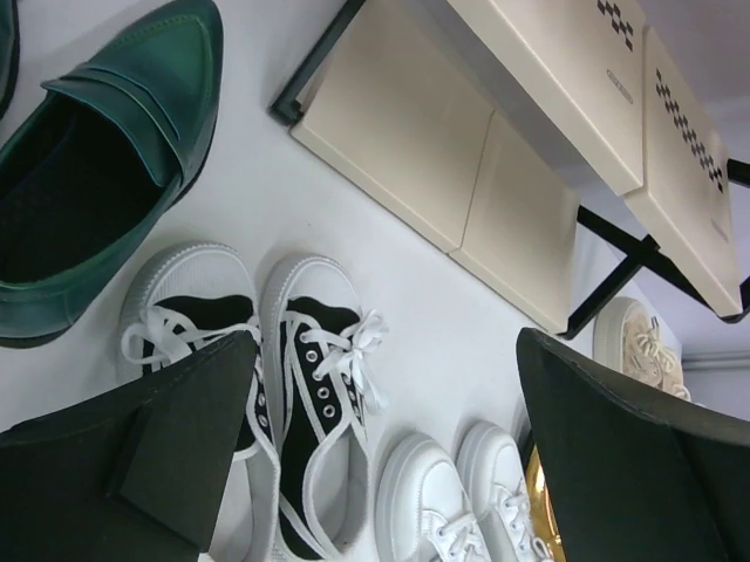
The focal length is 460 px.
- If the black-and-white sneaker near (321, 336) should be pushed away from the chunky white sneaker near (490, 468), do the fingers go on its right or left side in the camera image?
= right
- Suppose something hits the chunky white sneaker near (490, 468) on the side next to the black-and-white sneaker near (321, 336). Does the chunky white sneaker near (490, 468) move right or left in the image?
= right
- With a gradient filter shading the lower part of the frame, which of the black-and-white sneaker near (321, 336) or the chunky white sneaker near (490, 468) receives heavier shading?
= the chunky white sneaker
